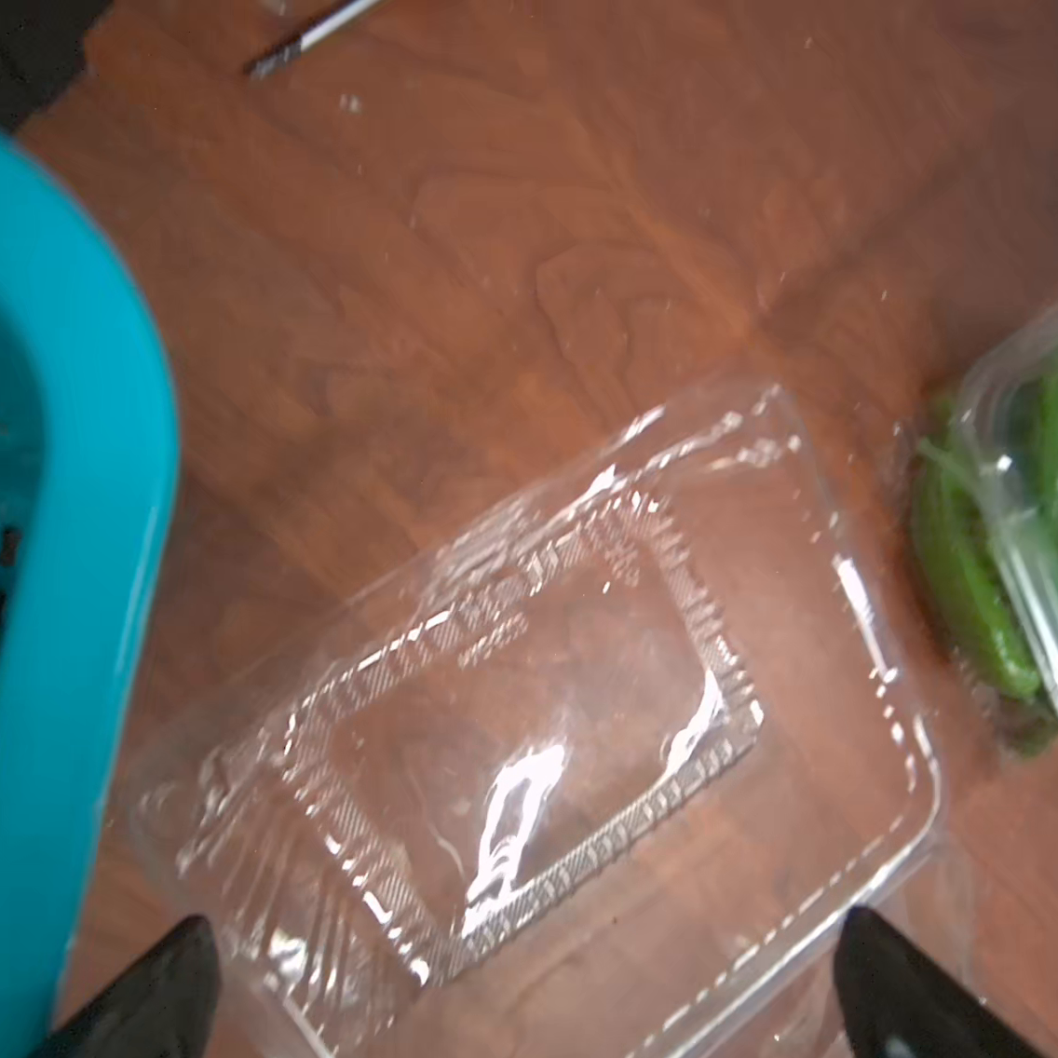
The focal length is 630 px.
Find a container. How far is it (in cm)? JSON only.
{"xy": [519, 828], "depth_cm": 19.9}
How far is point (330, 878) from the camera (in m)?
0.186
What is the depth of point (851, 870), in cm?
23.3
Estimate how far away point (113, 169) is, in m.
0.161
